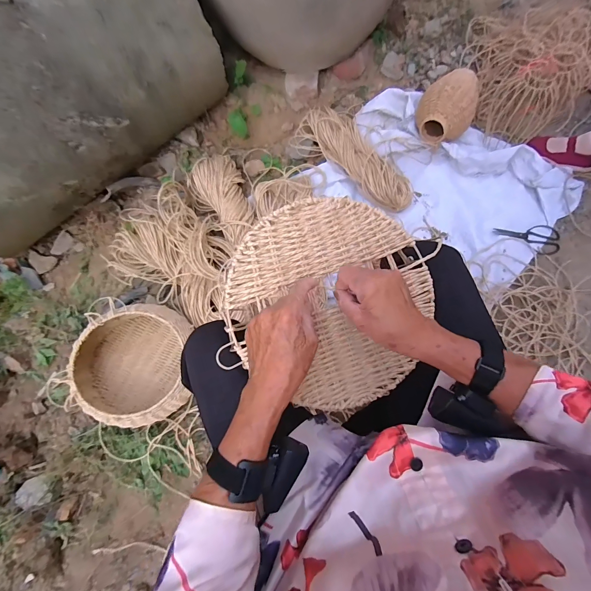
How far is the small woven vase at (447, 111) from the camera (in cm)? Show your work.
Edge pixels: (469, 69), (429, 144)
Actual size ≈ 28.3 cm
Size in the image = √((469 − 429)² + (144 − 69)²) = 85 px
Focal length ≈ 300 px
Depth = focal length × actual size ÷ size in the image = 300 × 28.3 ÷ 85 = 99.9 cm
